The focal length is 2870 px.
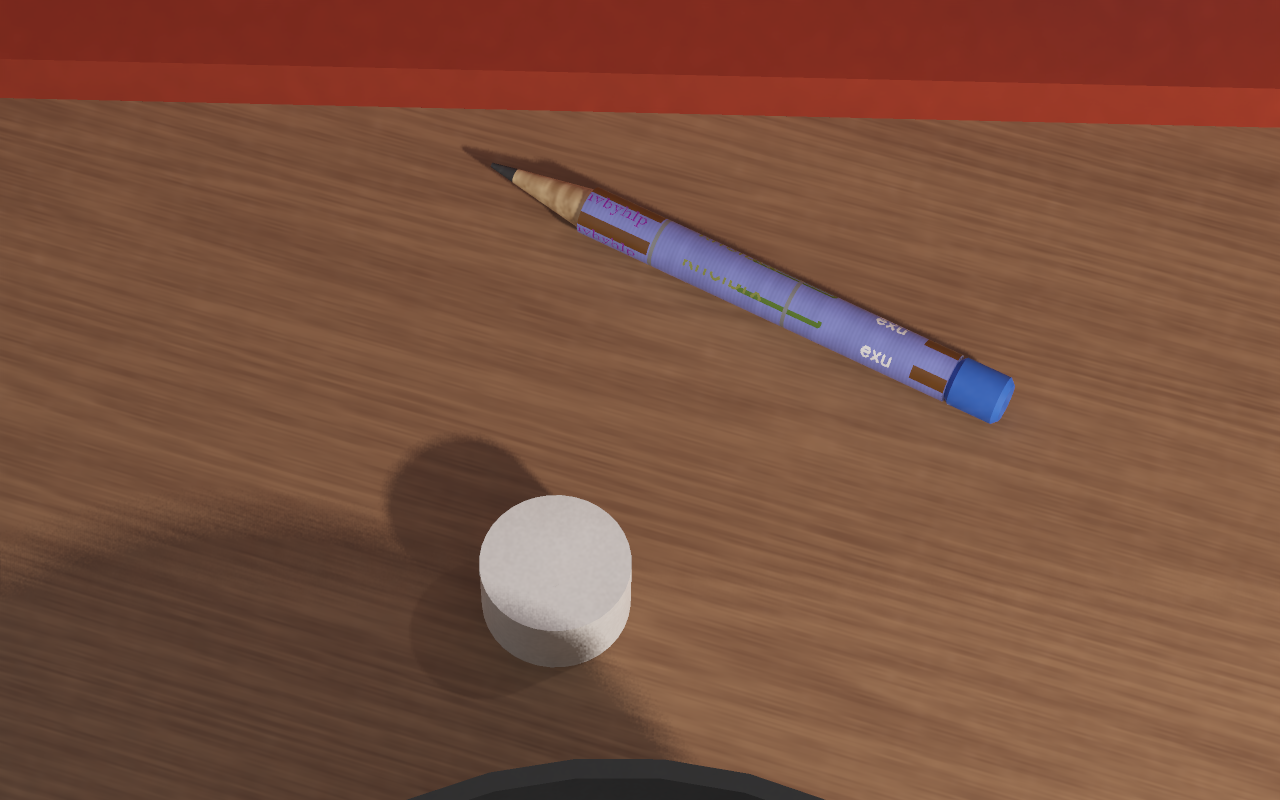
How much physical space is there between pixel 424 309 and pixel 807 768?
0.109 metres

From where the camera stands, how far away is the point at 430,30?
1.717 feet

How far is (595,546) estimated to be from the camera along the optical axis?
468mm

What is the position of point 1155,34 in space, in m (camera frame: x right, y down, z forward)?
(0.094, -0.067, 0.525)

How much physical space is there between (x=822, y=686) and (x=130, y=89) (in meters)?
0.170

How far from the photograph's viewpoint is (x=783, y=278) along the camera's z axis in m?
0.501

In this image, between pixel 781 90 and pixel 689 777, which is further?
pixel 781 90

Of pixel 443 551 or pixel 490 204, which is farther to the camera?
pixel 490 204

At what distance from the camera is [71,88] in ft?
1.726

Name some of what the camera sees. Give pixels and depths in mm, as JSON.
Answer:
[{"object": "cap", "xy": [555, 580], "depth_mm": 465}]

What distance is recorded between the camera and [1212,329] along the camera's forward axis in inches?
19.98

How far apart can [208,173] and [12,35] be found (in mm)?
44

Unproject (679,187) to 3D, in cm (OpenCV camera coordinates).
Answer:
(0.7, -3.9, 52.1)

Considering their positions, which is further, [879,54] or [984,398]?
[879,54]

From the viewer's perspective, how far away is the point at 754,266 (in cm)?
50.2

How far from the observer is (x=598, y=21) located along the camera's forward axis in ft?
1.722

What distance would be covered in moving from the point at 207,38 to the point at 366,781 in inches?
5.69

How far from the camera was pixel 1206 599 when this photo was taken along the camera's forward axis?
0.481m
